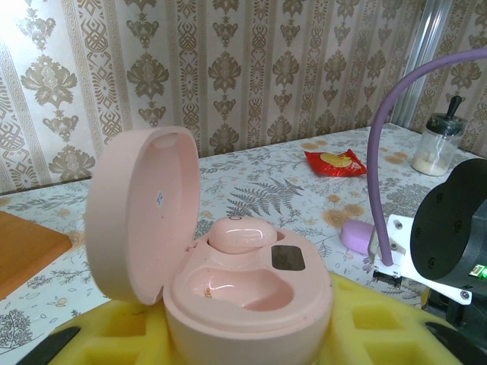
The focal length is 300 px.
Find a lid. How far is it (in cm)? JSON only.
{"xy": [141, 214], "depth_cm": 6.7}
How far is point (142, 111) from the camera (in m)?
0.515
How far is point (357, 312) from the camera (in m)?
0.067
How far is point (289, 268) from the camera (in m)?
0.072
